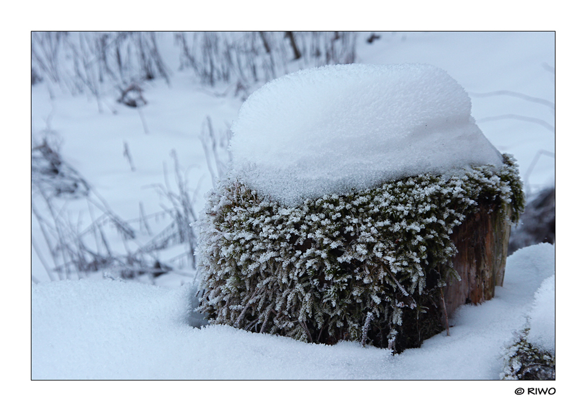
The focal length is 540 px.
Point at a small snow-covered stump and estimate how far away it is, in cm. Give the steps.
Pixel: (356, 207)
Endpoints: (201, 271), (507, 156)
Apparent span = sqrt((507 - 201)^2 + (271 - 156)^2) = 327 px
True span ≈ 26.2 cm
Distance = focal length * true span / apparent span = 540 * 26.2 / 327 = 43.3 cm
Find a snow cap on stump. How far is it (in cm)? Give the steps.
Pixel: (355, 130)
Endpoints: (232, 144), (472, 118)
Apparent span = sqrt((472 - 232)^2 + (144 - 118)^2) = 241 px
True span ≈ 19.4 cm
Distance = focal length * true span / apparent span = 540 * 19.4 / 241 = 43.5 cm
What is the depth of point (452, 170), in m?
0.441
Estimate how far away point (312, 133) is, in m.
0.426
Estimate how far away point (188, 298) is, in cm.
49.6
